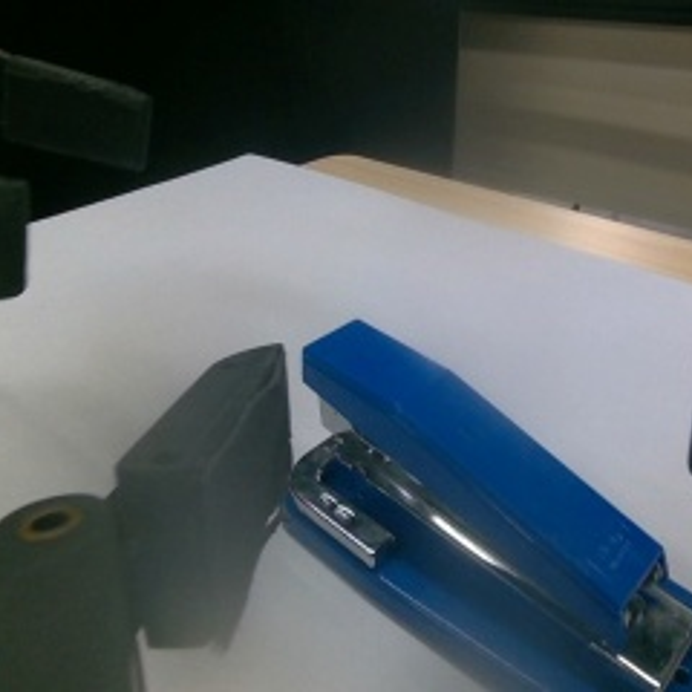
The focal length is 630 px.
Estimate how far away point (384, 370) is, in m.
0.174
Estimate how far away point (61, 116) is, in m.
0.184
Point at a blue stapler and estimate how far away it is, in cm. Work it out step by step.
Pixel: (436, 506)
Endpoints: (419, 632), (558, 462)
Size in the image = √((558 - 419)² + (632 - 462)²) = 220 px
Physical size ≈ 5.9 cm
Distance = focal length × physical size / size in the image = 630 × 5.9 / 220 = 16.9 cm
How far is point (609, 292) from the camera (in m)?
0.320
